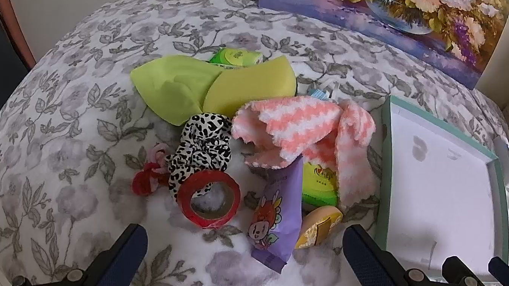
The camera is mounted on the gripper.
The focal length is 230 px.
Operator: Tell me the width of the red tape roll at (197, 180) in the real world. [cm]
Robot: 5.4 cm
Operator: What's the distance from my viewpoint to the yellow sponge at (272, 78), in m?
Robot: 0.221 m
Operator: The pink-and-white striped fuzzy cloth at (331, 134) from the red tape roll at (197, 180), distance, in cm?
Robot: 13.0 cm
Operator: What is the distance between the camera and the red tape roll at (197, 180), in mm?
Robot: 198 mm
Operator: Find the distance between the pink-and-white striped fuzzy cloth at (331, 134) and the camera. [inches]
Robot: 8.1 in
